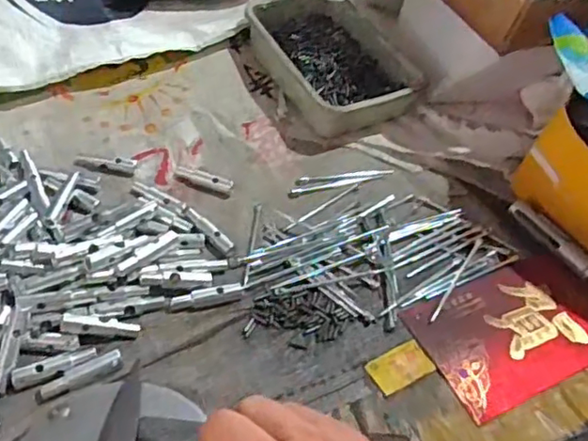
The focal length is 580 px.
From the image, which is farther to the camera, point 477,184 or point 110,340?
point 477,184

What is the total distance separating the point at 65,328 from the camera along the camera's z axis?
374 millimetres

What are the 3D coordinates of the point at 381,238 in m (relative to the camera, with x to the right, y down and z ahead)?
(0.068, 0.013, 0.466)

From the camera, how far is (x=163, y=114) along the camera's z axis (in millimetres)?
527

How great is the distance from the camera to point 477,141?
0.56 meters

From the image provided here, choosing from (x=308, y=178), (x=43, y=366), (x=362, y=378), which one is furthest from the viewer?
(x=308, y=178)

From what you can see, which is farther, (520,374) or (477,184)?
(477,184)

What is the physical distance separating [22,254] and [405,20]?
0.48 m

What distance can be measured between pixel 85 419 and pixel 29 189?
193mm

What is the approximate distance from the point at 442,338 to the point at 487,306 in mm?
52

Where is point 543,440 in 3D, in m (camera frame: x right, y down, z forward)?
(0.156, 0.137, 0.394)

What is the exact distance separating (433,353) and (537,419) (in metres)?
0.07

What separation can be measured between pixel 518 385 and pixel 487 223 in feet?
0.48

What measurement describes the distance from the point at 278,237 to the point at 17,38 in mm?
333

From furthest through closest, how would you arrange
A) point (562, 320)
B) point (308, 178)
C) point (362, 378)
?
point (308, 178) → point (562, 320) → point (362, 378)

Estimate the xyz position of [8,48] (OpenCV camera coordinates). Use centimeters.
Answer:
(-27.3, -16.4, 52.8)

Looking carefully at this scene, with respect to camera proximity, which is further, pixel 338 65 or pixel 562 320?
pixel 338 65

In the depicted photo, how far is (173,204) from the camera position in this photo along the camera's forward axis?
457mm

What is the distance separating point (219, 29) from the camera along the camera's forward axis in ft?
1.92

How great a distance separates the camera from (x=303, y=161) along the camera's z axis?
0.53 m

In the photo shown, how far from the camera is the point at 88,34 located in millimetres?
568

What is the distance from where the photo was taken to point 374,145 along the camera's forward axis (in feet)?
1.81

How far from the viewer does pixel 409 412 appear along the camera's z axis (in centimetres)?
38.7
